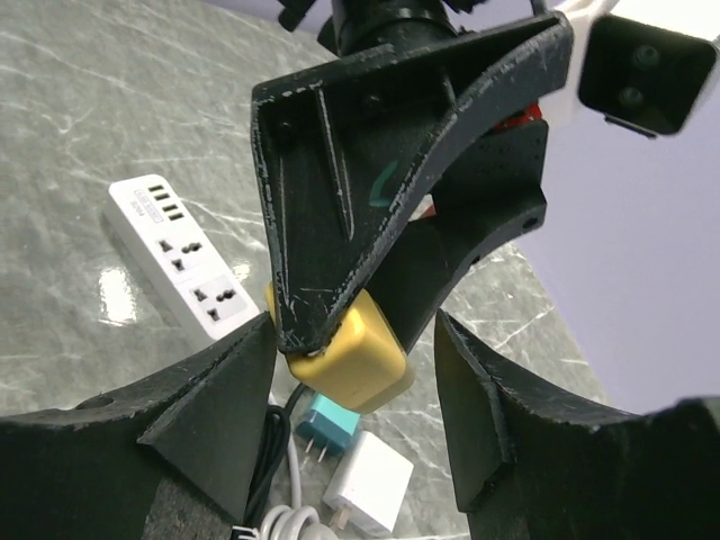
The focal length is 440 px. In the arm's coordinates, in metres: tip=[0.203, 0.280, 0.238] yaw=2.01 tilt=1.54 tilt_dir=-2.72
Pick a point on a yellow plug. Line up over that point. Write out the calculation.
Yellow plug: at (361, 371)
Going straight down, the gripper lands at: (352, 322)
Gap right in the picture: about -0.001 m
Gap up in the picture: about -0.021 m
Picture right, in the arm's axes = (cos(yaw), sin(yaw)) = (cos(2.01), sin(2.01)) = (-0.425, 0.905)
Picture up, in the arm's axes = (-sin(yaw), cos(yaw)) = (-0.905, -0.425)
Move = gap right * picture right + gap up * picture up = -0.001 * (-0.425, 0.905) + (-0.021) * (-0.905, -0.425) = (0.019, 0.008) m
New position = tip + move = (0.203, 0.280) + (0.019, 0.008) = (0.222, 0.288) m
Distance to move = sqrt(0.019^2 + 0.008^2) = 0.021 m
Lined up before moving (within 0.02 m)? 0.021 >= 0.02, so no
